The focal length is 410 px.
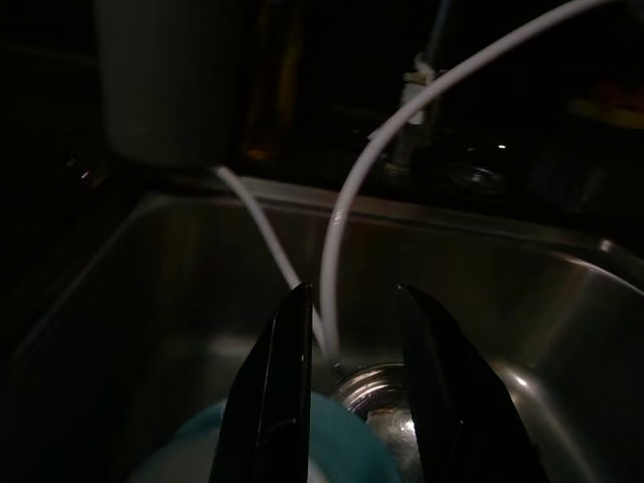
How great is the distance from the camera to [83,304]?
0.268 m

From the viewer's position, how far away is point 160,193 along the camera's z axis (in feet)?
1.266

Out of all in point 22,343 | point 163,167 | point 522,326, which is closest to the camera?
point 22,343

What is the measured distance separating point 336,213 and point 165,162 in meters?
0.176

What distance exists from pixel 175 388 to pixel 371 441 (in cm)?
20.1

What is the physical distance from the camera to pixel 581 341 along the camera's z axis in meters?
0.444

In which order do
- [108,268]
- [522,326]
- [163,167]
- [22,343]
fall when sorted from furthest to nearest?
1. [522,326]
2. [163,167]
3. [108,268]
4. [22,343]

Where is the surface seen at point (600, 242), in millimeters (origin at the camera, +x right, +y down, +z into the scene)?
(324, 12, 473)

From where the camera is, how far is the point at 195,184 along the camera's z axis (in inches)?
15.85

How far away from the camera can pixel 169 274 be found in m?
0.390

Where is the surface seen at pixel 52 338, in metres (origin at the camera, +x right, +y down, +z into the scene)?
(-0.157, 0.062, 0.234)

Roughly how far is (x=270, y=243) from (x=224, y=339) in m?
0.131

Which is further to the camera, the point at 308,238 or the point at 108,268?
the point at 308,238

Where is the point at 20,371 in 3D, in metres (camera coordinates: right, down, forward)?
(-0.155, 0.072, 0.207)

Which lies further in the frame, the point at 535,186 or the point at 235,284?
the point at 535,186

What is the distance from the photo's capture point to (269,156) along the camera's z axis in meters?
0.447

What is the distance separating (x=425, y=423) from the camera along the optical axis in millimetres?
80

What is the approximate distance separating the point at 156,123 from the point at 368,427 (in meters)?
0.315

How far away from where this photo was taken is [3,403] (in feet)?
0.642

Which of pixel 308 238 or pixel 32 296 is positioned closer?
pixel 32 296

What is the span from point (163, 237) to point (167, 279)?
0.136ft

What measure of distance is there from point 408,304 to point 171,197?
33.4cm

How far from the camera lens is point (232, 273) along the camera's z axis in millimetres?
429
